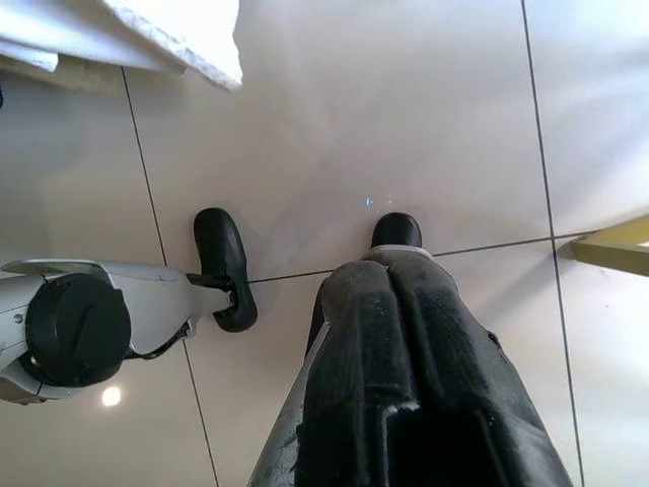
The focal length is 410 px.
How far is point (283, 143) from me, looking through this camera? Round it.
23 inches
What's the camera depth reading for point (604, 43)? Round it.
19 inches
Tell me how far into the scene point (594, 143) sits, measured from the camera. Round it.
20 inches
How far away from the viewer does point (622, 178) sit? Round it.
20 inches
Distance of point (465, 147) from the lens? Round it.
21 inches
